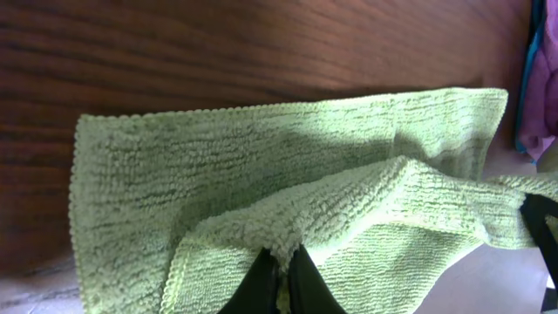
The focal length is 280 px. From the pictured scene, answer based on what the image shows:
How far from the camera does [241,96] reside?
109mm

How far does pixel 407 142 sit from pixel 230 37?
133mm

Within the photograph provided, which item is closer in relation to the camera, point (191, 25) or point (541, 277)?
point (191, 25)

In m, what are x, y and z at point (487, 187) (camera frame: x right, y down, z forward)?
(0.145, 0.021, 0.196)

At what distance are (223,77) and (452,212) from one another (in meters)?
0.153

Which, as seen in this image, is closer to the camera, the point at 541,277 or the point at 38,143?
the point at 38,143

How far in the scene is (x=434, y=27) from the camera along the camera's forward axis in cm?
18.4

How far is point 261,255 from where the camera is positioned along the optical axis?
0.266 feet

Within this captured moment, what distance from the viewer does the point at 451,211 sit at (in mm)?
168

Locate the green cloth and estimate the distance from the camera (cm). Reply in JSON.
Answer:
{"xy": [261, 166], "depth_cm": 11.9}

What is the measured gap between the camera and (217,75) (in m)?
0.102

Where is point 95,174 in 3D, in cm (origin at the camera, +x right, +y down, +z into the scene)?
(-5.5, 0.5, 8.3)

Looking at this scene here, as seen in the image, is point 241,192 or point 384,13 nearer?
point 241,192

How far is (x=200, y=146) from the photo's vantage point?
0.332 ft

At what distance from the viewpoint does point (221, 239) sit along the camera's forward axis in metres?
0.097

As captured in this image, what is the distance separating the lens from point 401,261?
184 millimetres

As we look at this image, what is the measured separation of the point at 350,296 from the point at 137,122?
0.147m

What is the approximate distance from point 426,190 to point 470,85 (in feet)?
0.426
